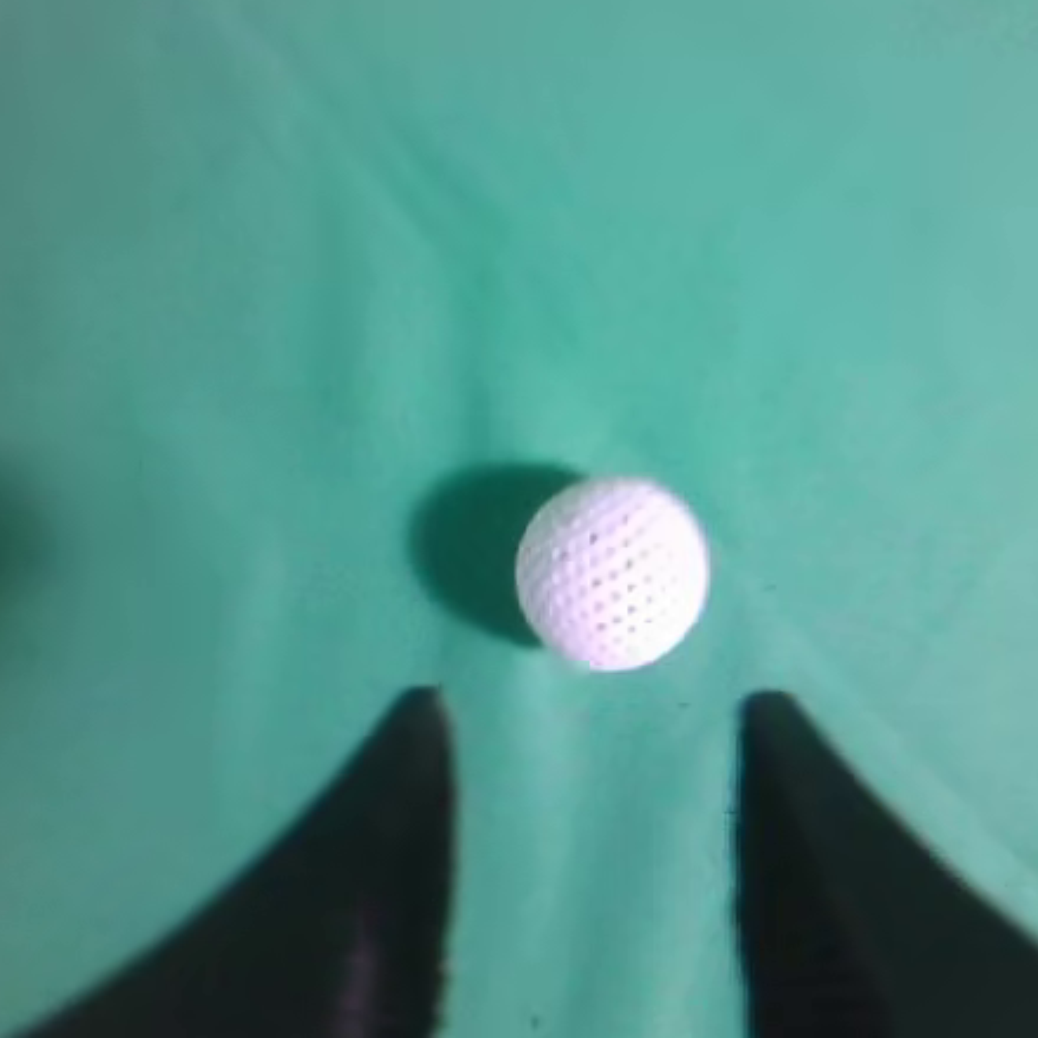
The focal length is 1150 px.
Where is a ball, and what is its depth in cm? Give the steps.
Position in the image: (614, 572)
Opposite edges: (612, 477), (612, 671)
Apparent size = 671 - 477 = 194 px
Real size ≈ 4.2 cm
Depth = focal length * real size / apparent size = 1150 * 4.2 / 194 = 24.9 cm
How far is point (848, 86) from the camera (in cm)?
29.0
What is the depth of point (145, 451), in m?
0.289
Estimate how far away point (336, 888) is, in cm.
7.9
